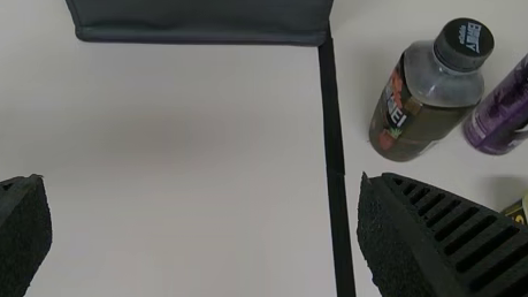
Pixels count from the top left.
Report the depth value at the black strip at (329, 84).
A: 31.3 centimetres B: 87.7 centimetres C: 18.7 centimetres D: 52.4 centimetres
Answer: D
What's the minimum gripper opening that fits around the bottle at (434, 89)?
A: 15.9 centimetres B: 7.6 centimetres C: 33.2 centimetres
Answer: B
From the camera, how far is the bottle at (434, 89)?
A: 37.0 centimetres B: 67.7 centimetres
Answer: A
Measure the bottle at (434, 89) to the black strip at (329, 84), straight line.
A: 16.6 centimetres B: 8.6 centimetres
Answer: A
